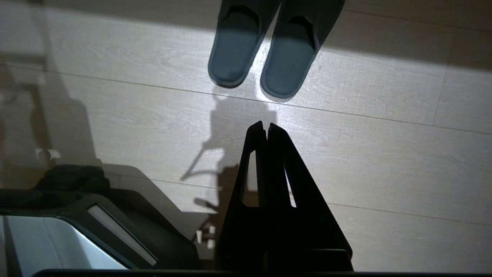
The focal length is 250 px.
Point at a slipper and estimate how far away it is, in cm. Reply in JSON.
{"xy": [308, 16], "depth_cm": 42.7}
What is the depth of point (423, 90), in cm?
50.1
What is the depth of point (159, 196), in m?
0.537
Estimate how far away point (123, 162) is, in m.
0.525
